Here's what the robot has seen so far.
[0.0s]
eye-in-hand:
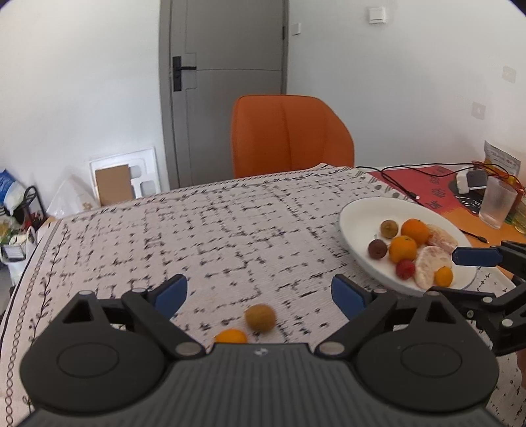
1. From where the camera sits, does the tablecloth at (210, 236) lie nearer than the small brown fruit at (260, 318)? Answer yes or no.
no
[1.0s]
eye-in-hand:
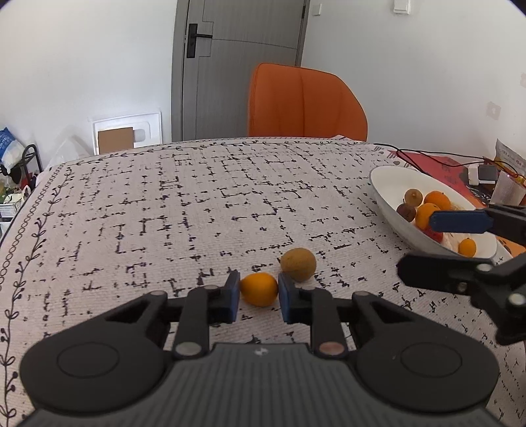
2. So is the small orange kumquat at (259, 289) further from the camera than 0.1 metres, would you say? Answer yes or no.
yes
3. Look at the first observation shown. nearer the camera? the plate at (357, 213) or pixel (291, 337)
Pixel (291, 337), it seems.
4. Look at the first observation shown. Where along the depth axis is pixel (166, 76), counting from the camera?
I'd say 1.243 metres.
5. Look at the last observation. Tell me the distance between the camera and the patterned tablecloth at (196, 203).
Roughly 0.250 metres from the viewpoint.
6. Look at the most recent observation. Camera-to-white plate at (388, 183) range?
I'd say 0.306 metres.
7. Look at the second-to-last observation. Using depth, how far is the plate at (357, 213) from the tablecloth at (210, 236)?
Somewhere around 0.205 metres.
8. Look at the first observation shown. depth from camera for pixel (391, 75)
Approximately 0.815 metres.
